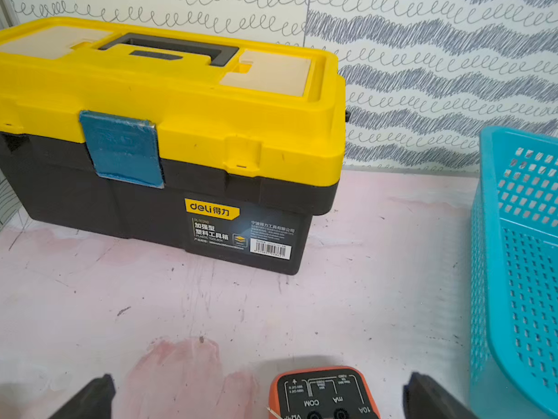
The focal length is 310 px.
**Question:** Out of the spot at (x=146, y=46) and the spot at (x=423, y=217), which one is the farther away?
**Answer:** the spot at (x=423, y=217)

